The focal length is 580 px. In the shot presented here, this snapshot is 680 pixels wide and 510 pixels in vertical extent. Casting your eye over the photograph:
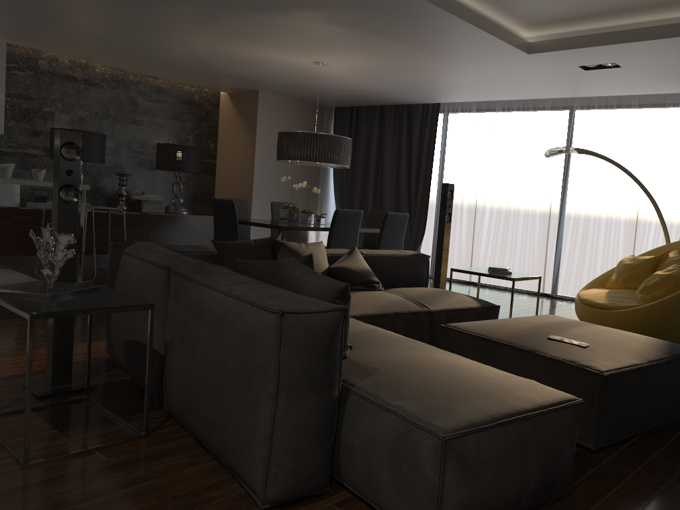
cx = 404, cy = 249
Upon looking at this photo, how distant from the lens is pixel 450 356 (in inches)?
99.8

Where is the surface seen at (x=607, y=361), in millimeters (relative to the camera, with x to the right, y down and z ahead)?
(948, 525, 2731)

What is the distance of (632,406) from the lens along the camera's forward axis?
2720 mm

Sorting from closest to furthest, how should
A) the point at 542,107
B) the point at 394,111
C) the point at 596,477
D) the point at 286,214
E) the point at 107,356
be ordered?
the point at 596,477 < the point at 107,356 < the point at 286,214 < the point at 542,107 < the point at 394,111

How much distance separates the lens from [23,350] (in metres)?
3.47

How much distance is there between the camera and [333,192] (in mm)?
9695

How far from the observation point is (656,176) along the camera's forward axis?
22.6ft

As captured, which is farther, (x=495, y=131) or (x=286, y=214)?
(x=495, y=131)

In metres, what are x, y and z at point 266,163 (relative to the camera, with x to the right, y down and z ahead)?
(-2.00, -1.25, 8.48)

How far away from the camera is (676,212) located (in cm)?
680

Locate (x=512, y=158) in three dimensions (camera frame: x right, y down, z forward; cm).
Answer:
(149, -124, 800)

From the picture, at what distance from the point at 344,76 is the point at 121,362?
15.1ft

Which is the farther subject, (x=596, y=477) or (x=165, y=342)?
(x=165, y=342)

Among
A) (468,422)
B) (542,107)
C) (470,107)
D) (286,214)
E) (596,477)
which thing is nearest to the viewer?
(468,422)

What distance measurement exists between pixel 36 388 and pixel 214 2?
313 cm

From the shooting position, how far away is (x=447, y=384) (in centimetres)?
209

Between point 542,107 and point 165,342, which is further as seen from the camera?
point 542,107

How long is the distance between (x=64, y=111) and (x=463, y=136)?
518 cm

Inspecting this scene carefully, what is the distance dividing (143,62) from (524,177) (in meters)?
5.00

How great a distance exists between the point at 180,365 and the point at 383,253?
7.72 ft

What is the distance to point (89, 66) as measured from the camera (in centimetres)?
740

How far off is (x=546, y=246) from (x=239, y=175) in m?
4.48

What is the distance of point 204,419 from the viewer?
7.17 ft
